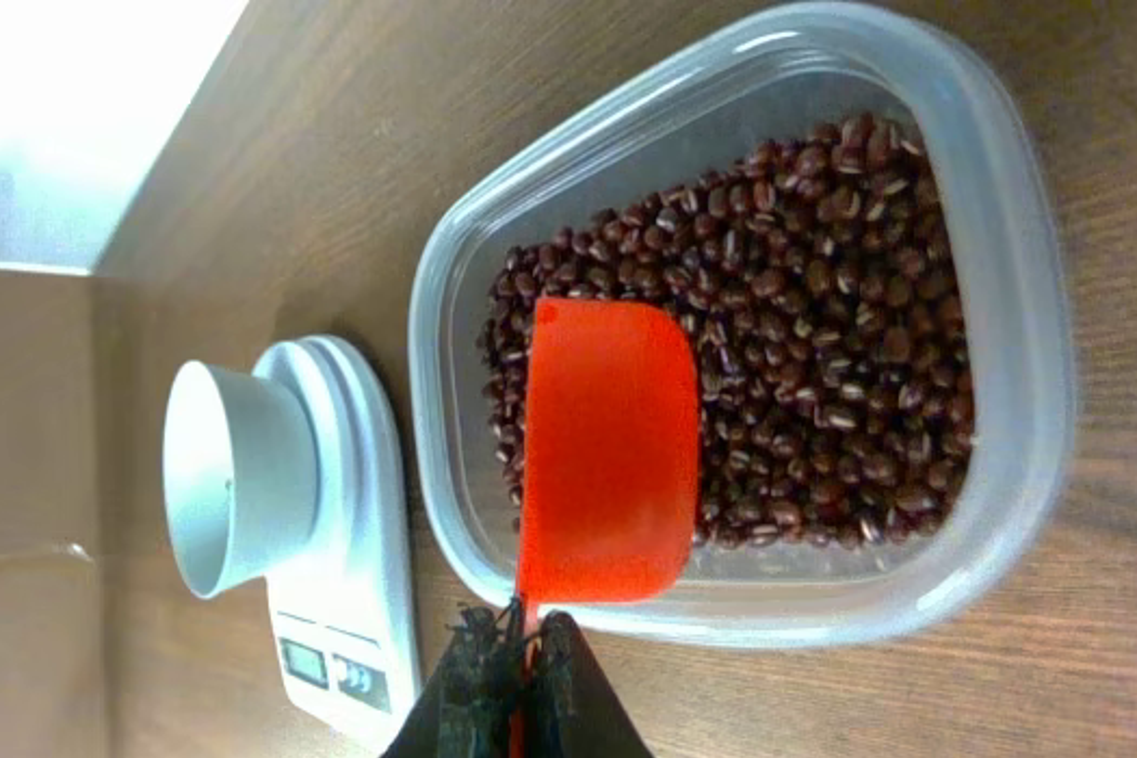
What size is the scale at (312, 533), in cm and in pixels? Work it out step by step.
Physical span ≈ 22.3 cm
Opposite edges: (272, 346), (304, 709)
Apparent span = √((304 − 272)² + (709 − 346)²) = 364 px
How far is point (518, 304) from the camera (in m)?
0.214
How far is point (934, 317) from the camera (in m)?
0.140
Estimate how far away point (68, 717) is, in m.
0.976
